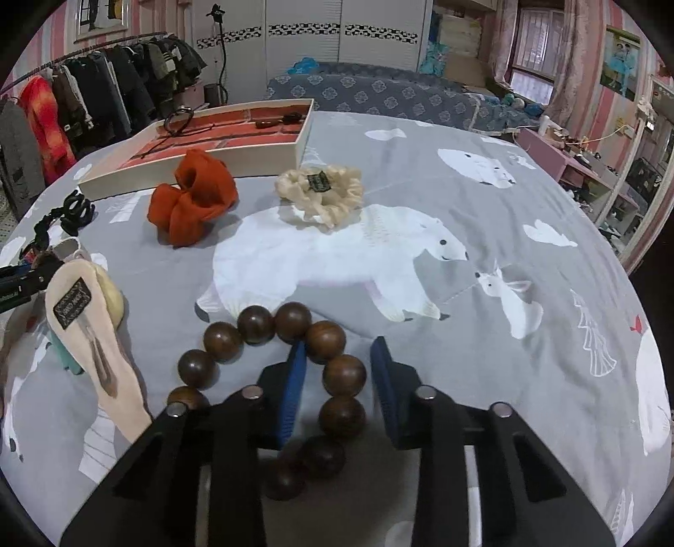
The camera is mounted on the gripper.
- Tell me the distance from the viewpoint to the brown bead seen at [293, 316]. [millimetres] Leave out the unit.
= 123
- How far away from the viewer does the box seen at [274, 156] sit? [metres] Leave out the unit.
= 0.226
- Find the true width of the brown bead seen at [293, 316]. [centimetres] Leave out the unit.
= 1.7
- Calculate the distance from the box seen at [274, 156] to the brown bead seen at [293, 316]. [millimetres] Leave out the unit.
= 174
